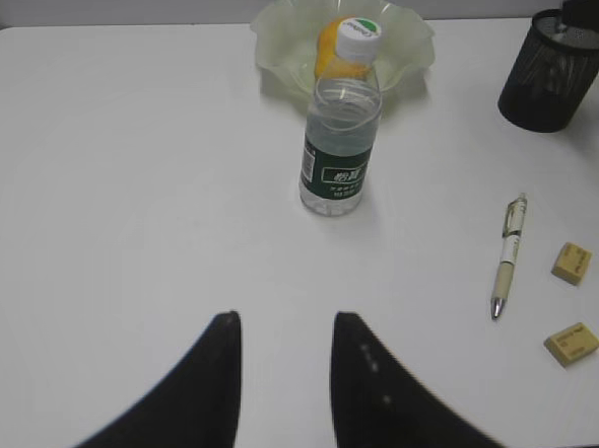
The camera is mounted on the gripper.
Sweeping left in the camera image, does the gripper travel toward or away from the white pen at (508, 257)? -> away from
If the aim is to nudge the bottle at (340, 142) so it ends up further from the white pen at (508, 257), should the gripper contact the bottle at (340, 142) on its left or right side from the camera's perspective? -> right
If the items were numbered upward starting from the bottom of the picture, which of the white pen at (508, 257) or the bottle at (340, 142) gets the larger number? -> the bottle
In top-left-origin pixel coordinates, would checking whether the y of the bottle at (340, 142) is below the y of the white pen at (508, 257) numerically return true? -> yes
